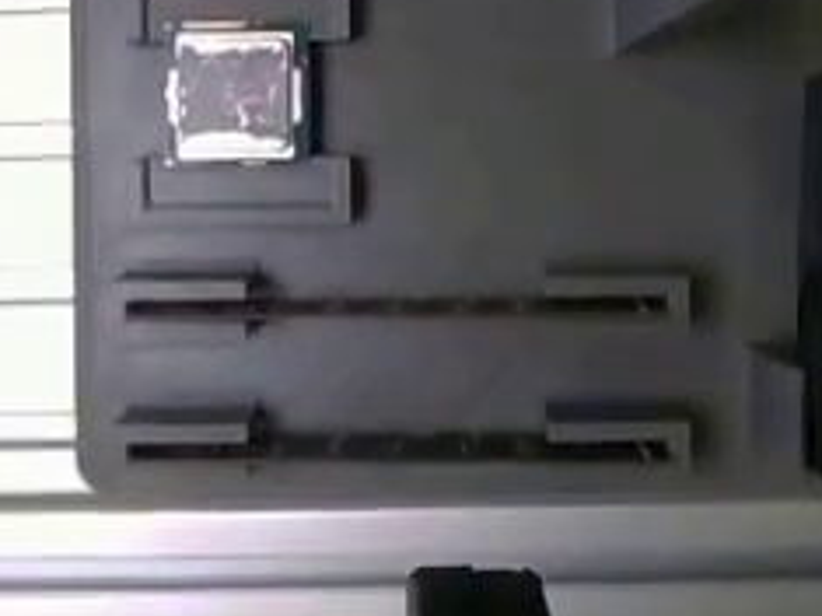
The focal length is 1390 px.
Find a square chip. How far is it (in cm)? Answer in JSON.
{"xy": [232, 75], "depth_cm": 35.2}
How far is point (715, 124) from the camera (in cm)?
36.1
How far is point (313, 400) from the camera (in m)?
0.364
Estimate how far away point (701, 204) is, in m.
0.361
